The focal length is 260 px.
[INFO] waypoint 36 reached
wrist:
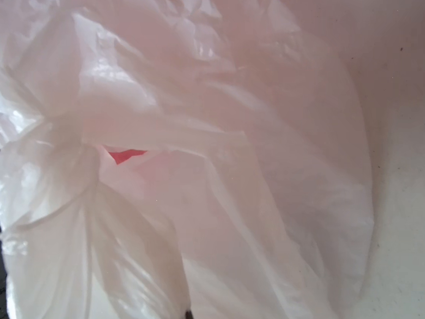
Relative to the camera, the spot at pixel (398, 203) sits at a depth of 7.1 inches.
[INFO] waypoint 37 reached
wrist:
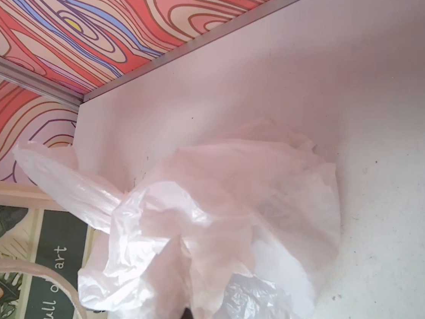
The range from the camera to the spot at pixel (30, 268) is 10.7 inches.
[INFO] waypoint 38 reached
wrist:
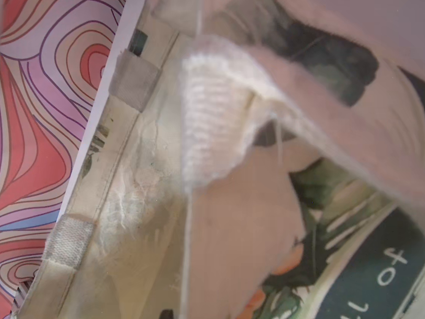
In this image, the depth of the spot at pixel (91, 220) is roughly 8.3 inches.
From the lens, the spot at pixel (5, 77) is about 17.7 inches away.
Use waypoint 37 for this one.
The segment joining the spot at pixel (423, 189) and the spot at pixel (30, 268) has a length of 15.5 inches.
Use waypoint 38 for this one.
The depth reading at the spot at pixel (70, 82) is 21.8 inches.
